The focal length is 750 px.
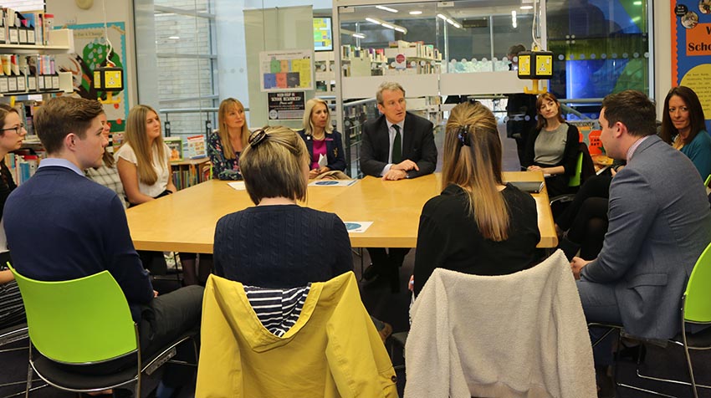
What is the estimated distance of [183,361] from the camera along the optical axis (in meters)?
3.13

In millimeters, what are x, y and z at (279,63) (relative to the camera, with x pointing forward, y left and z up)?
(7719, 777, 1387)

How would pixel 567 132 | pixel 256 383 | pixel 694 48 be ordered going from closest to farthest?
pixel 256 383
pixel 567 132
pixel 694 48

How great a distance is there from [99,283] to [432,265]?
1.05m

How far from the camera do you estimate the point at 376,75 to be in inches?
289

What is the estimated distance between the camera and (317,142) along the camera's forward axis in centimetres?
588

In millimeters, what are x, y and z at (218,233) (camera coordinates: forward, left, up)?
(2332, 424, -108)

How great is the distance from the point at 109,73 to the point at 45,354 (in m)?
3.22

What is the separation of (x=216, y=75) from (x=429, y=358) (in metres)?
6.73

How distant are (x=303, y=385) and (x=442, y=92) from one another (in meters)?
5.52

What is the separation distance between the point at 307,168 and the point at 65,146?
0.87 metres

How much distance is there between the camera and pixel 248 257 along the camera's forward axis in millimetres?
2264

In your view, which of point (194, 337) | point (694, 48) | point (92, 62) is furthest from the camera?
point (92, 62)

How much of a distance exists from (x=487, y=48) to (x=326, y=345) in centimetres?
564

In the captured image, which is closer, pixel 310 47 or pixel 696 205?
pixel 696 205

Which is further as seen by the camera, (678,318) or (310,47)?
(310,47)

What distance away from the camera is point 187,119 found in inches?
333

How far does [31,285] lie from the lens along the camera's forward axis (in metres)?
2.37

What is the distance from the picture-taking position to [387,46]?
7316mm

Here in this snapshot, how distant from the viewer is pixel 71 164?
2.62 metres

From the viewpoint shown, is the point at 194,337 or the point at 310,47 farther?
the point at 310,47

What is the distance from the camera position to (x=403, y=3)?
7.22 metres

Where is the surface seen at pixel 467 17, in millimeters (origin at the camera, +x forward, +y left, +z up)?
(7188, -1068, 1739)
